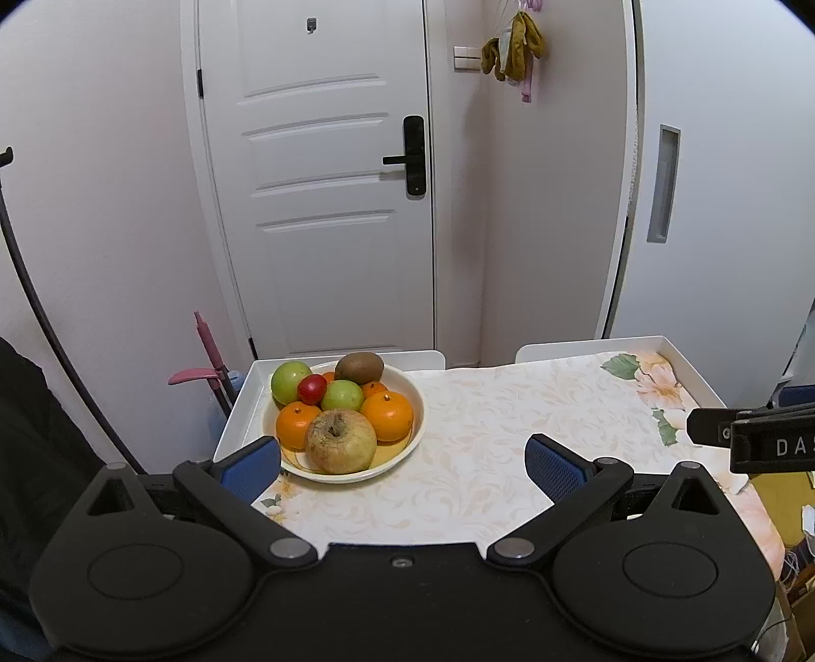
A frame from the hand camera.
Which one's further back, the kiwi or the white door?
Farther: the white door

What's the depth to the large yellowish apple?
The large yellowish apple sits about 35.5 centimeters away.

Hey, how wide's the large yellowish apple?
It measures about 7.1 centimeters.

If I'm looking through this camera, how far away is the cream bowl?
It's roughly 45.3 centimeters from the lens.

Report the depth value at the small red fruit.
That's 41.3 centimeters.

